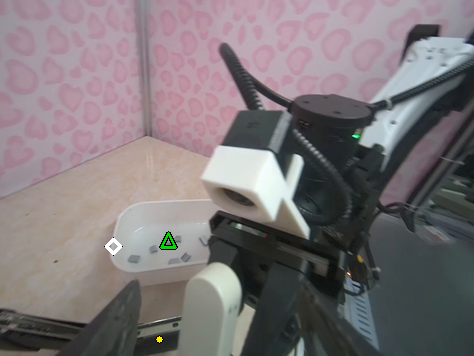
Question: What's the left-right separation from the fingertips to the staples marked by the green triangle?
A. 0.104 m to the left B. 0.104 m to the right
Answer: A

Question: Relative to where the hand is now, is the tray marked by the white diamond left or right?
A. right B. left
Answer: B

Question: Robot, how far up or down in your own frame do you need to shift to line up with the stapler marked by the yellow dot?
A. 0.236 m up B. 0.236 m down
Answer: B

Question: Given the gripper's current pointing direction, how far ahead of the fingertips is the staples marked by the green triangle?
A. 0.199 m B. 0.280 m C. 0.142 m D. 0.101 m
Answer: B

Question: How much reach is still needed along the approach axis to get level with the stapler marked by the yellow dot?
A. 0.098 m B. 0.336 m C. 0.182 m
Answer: A

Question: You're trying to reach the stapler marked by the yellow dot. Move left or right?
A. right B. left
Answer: B

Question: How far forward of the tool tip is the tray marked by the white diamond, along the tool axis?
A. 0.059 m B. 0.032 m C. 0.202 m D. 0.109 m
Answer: C

